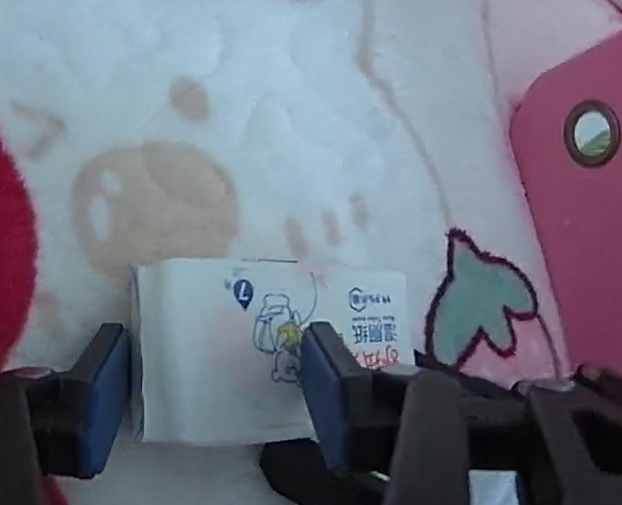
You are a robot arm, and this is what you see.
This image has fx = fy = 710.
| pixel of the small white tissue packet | (x=204, y=350) |
